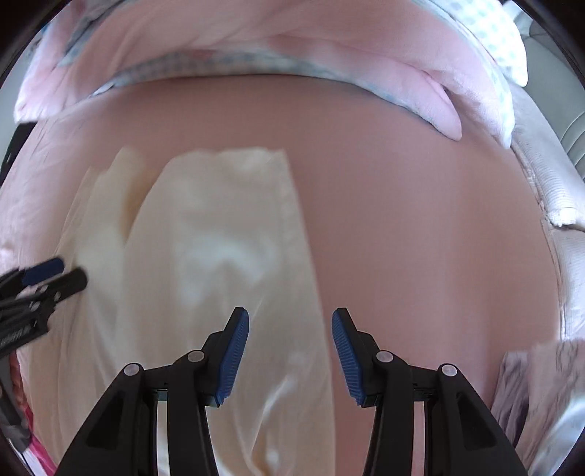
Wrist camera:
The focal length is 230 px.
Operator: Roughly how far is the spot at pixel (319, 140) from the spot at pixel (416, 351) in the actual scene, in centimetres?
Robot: 21.9 centimetres
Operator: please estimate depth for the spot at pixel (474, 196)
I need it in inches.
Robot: 7.9 inches
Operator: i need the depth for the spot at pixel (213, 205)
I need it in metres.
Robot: 0.170 metres
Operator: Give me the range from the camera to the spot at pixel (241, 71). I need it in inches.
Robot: 9.2 inches
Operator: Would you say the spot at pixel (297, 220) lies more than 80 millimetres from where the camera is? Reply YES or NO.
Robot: YES
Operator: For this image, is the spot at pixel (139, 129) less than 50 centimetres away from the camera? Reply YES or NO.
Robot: YES
